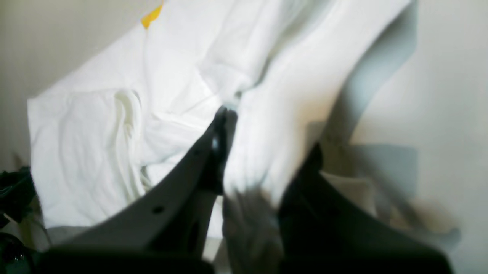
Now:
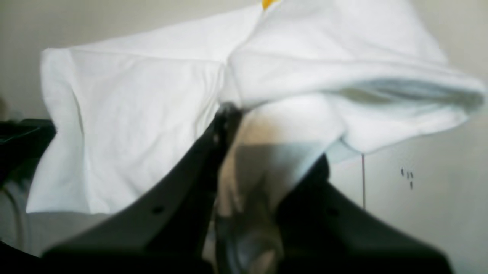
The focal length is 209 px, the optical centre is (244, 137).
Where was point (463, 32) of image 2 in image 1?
out of view
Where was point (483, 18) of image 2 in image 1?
out of view
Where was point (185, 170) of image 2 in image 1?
on the gripper
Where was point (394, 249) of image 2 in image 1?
on the gripper
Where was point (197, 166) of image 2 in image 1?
on the gripper
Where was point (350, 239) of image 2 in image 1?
on the gripper
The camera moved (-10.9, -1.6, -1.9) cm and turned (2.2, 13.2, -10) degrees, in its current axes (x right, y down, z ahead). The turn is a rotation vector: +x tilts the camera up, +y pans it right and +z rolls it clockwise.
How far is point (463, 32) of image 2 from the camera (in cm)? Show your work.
Same point in image 1: out of view, so can't triangulate
Depth ≈ 18.7 cm
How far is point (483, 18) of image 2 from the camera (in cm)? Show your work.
Same point in image 1: out of view, so can't triangulate
Depth ≈ 18.2 cm
